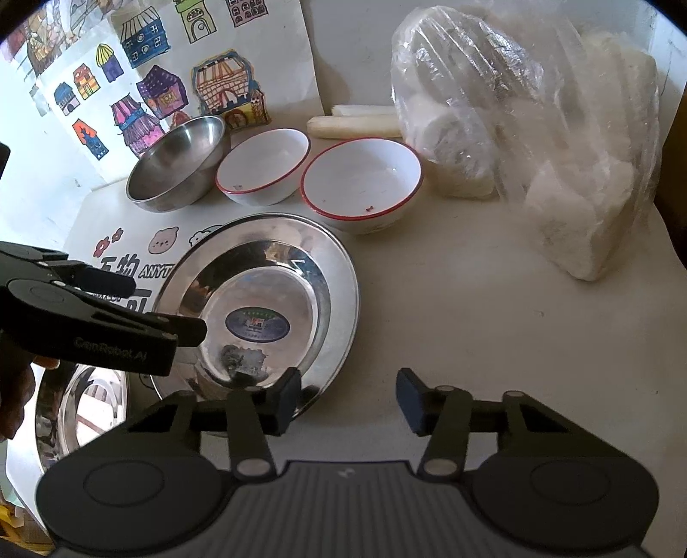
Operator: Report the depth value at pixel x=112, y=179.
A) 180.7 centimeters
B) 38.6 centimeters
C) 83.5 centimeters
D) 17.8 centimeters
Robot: B
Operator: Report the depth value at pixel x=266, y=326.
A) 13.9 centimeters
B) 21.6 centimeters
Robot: B
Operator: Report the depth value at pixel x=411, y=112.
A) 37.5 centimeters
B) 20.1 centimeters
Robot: B
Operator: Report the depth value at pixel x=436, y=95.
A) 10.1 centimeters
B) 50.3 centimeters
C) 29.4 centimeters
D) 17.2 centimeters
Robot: D
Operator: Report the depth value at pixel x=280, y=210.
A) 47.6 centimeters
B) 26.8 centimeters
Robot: B
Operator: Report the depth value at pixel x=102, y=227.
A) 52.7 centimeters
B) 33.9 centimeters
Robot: B
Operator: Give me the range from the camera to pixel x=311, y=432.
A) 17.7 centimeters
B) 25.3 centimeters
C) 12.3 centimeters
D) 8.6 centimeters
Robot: A
